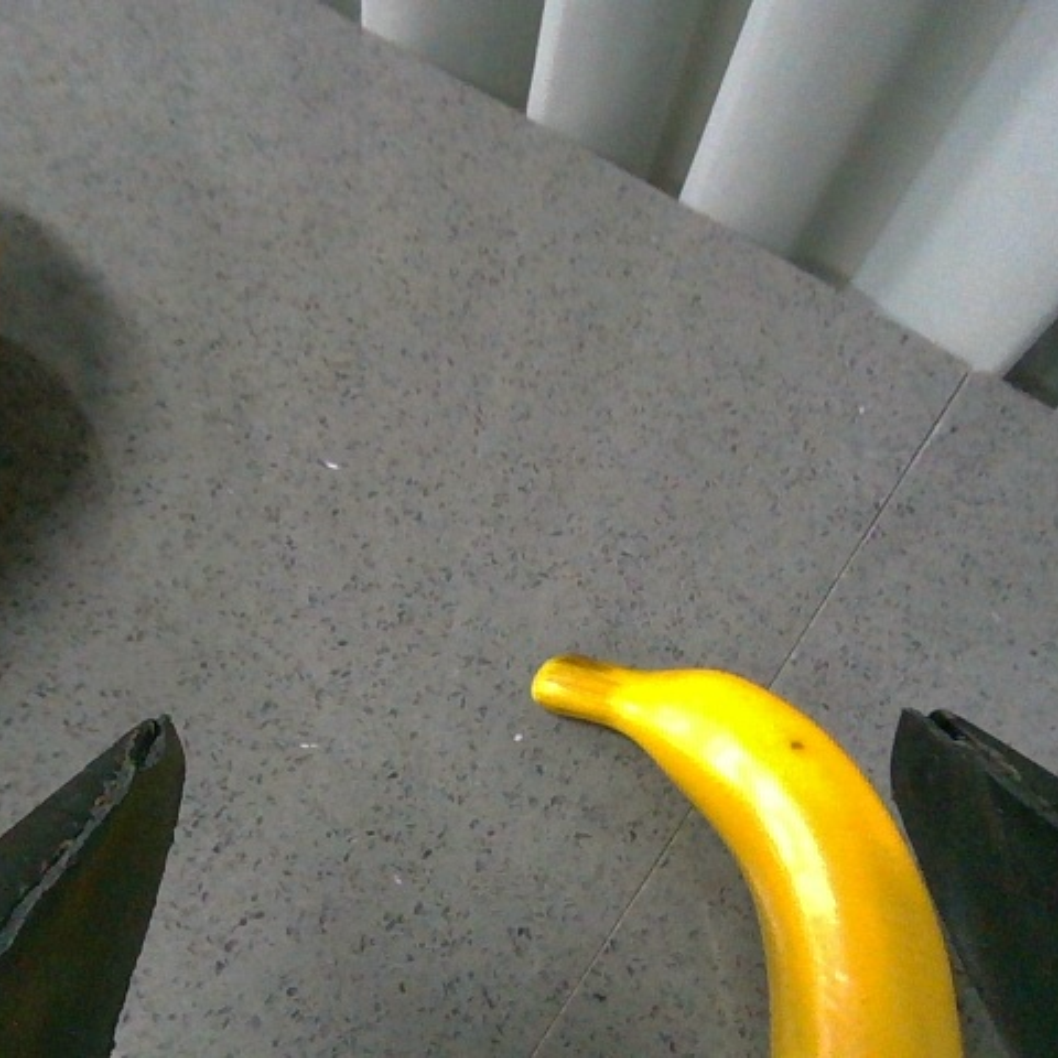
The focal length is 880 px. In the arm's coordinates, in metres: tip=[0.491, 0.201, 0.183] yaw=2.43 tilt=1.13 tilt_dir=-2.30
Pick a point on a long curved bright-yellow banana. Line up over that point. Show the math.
Long curved bright-yellow banana: at (858, 957)
Going straight down, the gripper lands at: (439, 957)
Offset right in the picture: about 0.092 m
Offset up in the picture: about -0.004 m
Picture right, in the arm's axes = (cos(yaw), sin(yaw)) = (cos(2.43), sin(2.43)) = (-0.757, 0.653)
Picture up, in the arm's axes = (-sin(yaw), cos(yaw)) = (-0.653, -0.757)
Move = offset right * picture right + offset up * picture up = 0.092 * (-0.757, 0.653) + (-0.004) * (-0.653, -0.757) = (-0.067, 0.063) m
Goal = tip + move = (0.491, 0.201) + (-0.067, 0.063) = (0.424, 0.264) m
Length of the move = sqrt((-0.067)^2 + 0.063^2) = 0.092 m
Lined up before the move (within 0.02 m)? 0.092 >= 0.02, so no
